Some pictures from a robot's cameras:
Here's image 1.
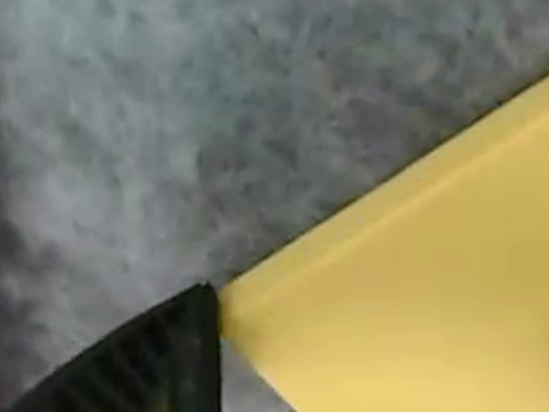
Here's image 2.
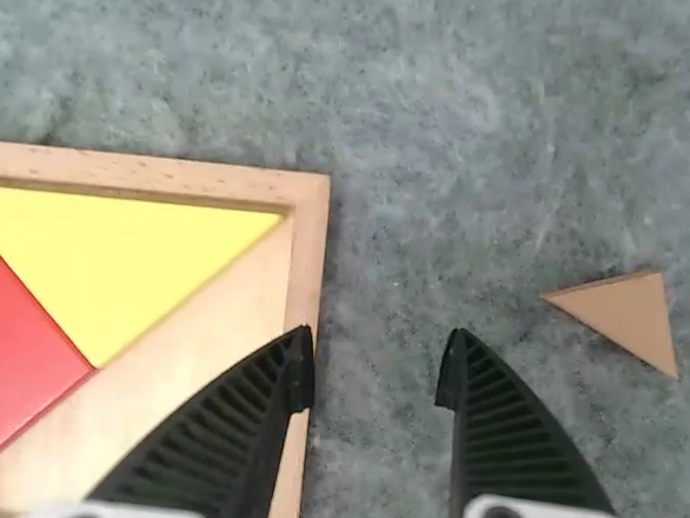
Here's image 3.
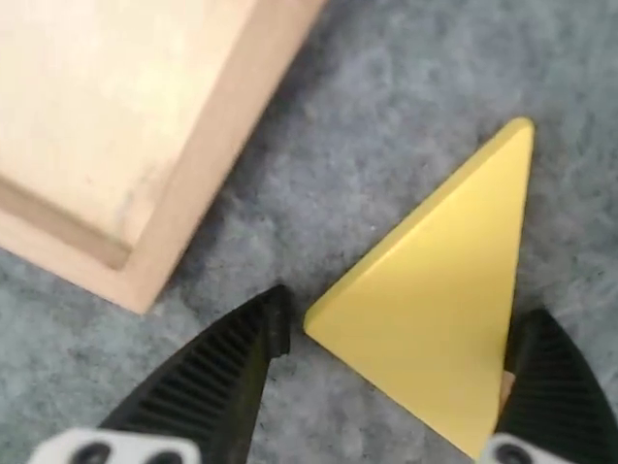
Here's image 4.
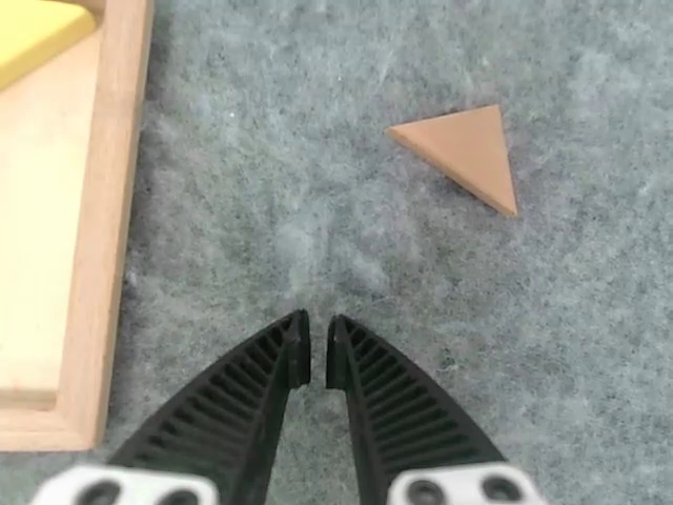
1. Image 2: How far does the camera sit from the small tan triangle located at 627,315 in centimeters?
I'd say 16.1 centimeters.
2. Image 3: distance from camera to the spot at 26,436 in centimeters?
Looks like 15.2 centimeters.
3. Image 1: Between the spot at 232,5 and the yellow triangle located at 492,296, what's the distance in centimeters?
Roughly 4.8 centimeters in a straight line.
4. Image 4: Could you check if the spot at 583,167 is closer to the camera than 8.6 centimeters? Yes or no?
no
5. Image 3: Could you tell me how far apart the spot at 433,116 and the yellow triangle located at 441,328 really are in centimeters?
They're about 5.3 centimeters apart.
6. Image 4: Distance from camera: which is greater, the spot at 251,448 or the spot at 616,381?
The spot at 616,381, it's more distant.
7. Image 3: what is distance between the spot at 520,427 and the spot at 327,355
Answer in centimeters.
Roughly 5.7 centimeters in a straight line.
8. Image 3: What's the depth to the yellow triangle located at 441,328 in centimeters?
Around 11.0 centimeters.
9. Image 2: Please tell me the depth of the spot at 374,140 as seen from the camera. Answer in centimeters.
It's roughly 17.0 centimeters from the lens.
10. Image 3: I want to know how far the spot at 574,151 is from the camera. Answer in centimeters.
9.2 centimeters or so.
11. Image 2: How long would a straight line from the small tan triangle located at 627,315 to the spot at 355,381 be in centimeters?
My estimate is 8.5 centimeters.
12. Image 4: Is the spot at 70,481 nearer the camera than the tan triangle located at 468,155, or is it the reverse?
The spot at 70,481 sits closer.
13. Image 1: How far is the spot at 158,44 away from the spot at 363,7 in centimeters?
About 2.4 centimeters apart.
